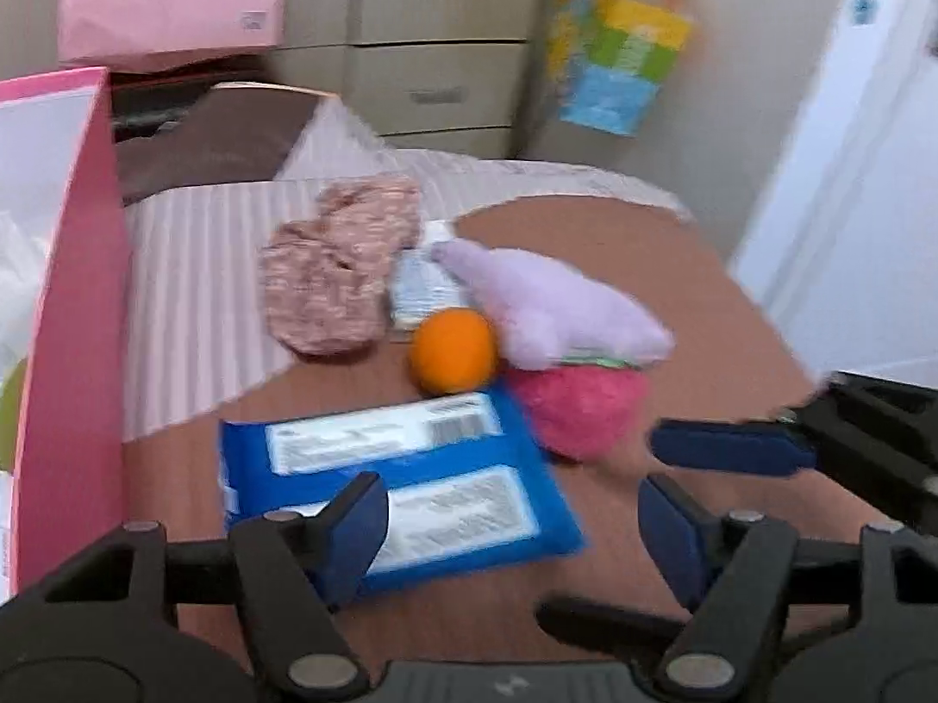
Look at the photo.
Prompt: Suppose a fan blew on the colourful bag at (x=622, y=54) from the side that faces away from the centre of the picture. Which way would it get pushed, right or left?
1. right 2. left
Response: 2

Prompt: If you faced the camera, which of your ears, right or left, would be nearer to the pink box at (x=78, y=321)?
1. right 2. left
Response: 1

Prompt: If rows were numbered upward starting from the bottom edge, which of the blue wipes pack or the lilac plush would be in a lower-numbered row?
1. the lilac plush 2. the blue wipes pack
Response: 2

Prompt: Which side of the image centre is crowded by the striped cloth at (x=208, y=252), right or left?
1. right 2. left
Response: 2

Prompt: Scrolling through this picture from its upper end, which of the orange ball at (x=453, y=351) or the blue wipes pack do you come across first?
1. the blue wipes pack 2. the orange ball
Response: 2

Prompt: If the magenta fluffy ball at (x=583, y=407) were pushed sideways until it fit snugly against the blue wipes pack, which way would it travel in the photo, right or left?
1. left 2. right
Response: 1

